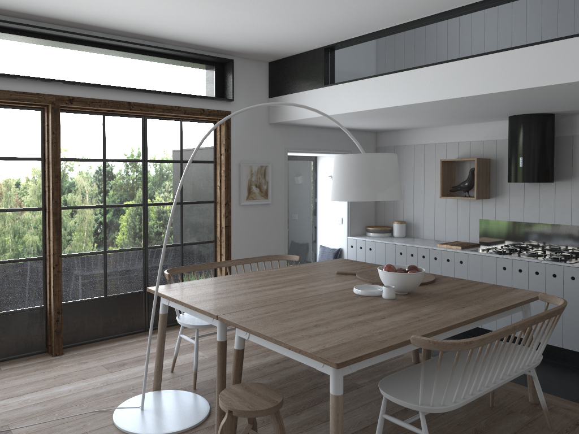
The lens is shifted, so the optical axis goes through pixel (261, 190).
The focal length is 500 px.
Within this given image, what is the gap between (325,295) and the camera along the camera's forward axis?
3.35m

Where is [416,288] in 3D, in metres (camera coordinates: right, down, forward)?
(1.10, 0.70, 3.54)

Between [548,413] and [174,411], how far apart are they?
233 cm

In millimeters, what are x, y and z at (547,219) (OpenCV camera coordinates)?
(2960, 302, 5152)

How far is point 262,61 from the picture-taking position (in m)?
5.64

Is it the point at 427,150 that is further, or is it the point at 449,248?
the point at 427,150

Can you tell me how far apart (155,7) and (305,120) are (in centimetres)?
211

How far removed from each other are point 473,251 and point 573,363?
131cm

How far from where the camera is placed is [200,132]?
5324 mm

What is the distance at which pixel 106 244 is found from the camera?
4.71 metres

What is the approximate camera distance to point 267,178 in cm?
569

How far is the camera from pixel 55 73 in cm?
438

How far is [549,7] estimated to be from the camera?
3407 mm

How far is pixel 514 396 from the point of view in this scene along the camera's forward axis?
11.4 ft

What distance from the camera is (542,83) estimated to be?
11.1 feet

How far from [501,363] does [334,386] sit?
3.20 feet

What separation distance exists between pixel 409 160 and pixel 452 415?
12.4ft

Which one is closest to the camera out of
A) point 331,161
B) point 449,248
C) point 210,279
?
point 210,279

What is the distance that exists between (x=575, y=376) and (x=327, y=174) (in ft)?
12.0

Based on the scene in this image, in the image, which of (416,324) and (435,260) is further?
(435,260)

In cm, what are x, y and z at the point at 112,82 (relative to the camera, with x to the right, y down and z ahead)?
(-139, -101, 470)

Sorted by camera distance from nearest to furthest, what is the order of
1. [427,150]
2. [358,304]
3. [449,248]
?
[358,304] < [449,248] < [427,150]
